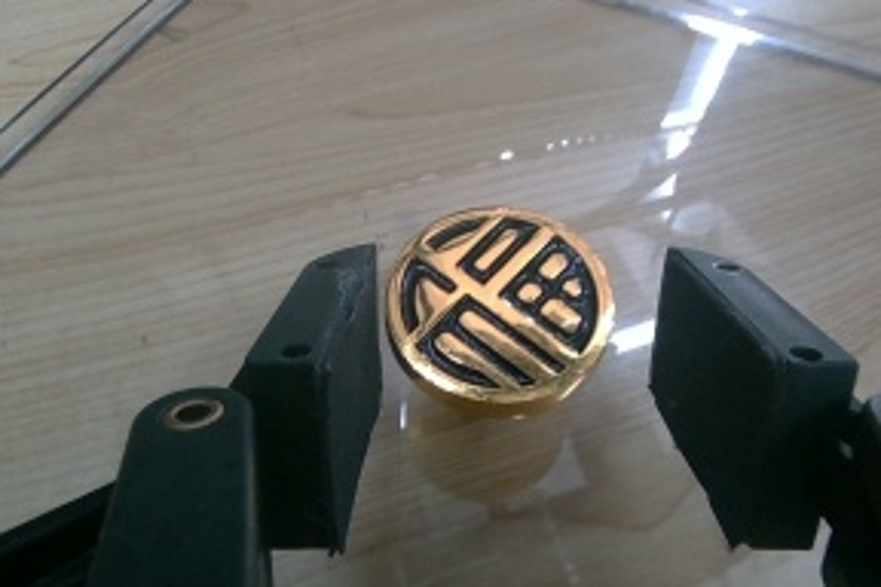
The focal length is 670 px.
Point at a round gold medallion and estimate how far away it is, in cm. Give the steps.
Position in the image: (500, 310)
Edges: (500, 209), (500, 414)
Apparent span = 414 - 209 = 205 px
Actual span ≈ 2.9 cm
Distance from the camera = focal length · actual span / apparent span = 670 · 2.9 / 205 = 9.5 cm
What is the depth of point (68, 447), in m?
0.12
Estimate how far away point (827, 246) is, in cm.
14.2
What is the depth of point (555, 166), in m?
0.15
